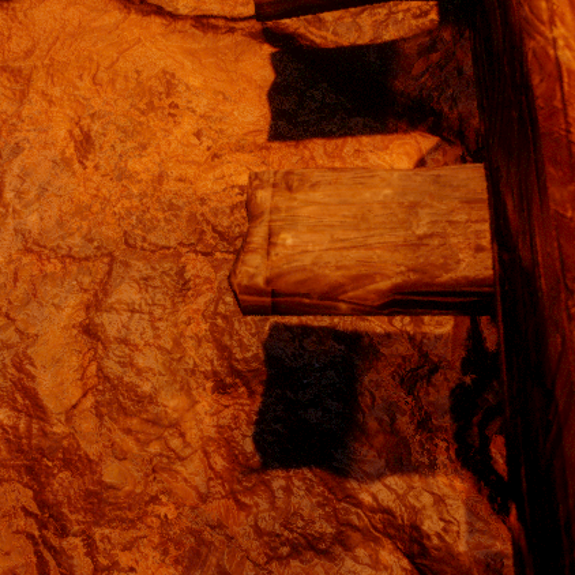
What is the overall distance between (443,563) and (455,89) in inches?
44.6

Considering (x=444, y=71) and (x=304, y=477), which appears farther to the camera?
(x=444, y=71)

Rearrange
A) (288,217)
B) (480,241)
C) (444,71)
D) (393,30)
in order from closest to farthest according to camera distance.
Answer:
(480,241), (288,217), (444,71), (393,30)

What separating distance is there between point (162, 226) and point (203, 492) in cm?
68

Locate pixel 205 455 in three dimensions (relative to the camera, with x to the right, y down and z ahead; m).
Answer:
(-0.20, 0.41, 1.00)

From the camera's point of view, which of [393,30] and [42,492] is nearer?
[42,492]

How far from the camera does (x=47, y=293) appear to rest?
3.63 ft

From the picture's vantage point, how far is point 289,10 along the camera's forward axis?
40.7 inches

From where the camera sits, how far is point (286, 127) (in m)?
1.28

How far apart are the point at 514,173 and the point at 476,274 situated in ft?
0.45

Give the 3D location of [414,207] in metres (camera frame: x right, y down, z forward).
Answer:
(0.19, -0.12, 0.72)

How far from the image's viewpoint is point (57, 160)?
1256 mm

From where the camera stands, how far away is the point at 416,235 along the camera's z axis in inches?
27.7

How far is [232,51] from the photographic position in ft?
4.57

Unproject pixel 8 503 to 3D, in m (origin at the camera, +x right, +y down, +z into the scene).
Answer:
(-0.69, 0.53, 0.95)

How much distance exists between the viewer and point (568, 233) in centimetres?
51

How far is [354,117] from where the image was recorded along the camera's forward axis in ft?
4.16

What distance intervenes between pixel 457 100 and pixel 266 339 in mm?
776

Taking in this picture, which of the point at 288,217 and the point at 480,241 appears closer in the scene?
the point at 480,241

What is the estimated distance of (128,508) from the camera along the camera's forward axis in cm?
96

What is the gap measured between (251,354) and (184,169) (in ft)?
1.78

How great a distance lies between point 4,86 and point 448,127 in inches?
51.4

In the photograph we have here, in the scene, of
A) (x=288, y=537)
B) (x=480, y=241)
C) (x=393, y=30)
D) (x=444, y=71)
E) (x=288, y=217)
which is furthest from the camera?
(x=393, y=30)
